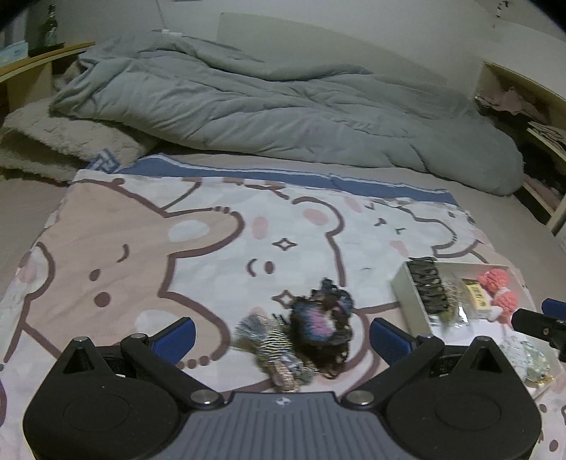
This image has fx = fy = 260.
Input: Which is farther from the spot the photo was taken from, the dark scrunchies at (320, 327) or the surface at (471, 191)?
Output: the surface at (471, 191)
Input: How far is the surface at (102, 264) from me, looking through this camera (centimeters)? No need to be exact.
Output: about 32cm
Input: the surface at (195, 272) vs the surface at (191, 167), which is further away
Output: the surface at (191, 167)
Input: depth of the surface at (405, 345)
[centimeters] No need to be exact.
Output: about 10cm
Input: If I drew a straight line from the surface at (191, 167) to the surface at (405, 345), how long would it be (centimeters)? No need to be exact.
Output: about 52cm
